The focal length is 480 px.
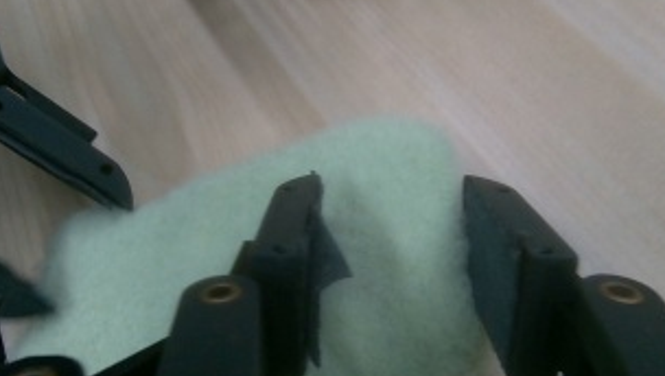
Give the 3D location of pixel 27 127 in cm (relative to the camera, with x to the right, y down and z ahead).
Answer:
(-7.3, -1.4, 11.5)

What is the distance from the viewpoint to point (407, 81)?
0.482 feet

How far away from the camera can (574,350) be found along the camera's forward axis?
6.4 centimetres

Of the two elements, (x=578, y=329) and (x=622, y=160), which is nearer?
(x=578, y=329)

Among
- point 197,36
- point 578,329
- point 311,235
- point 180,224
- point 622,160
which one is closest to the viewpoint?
point 578,329

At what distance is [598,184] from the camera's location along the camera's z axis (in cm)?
12.2

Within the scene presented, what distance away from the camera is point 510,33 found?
0.15m

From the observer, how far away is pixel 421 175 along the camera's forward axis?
0.306 feet

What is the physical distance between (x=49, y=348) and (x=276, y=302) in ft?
0.21

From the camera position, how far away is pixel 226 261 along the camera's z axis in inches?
3.74

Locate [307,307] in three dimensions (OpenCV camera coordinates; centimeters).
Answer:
(-0.4, 1.9, 7.5)

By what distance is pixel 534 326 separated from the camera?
0.224 feet

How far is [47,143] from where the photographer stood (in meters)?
0.12

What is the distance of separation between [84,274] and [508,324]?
0.291 feet

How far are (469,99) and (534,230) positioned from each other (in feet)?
0.25

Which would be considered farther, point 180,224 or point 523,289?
point 180,224

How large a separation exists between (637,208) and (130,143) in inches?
5.90

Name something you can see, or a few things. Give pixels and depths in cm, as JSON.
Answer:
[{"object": "cloth", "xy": [392, 302], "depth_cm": 8.2}]
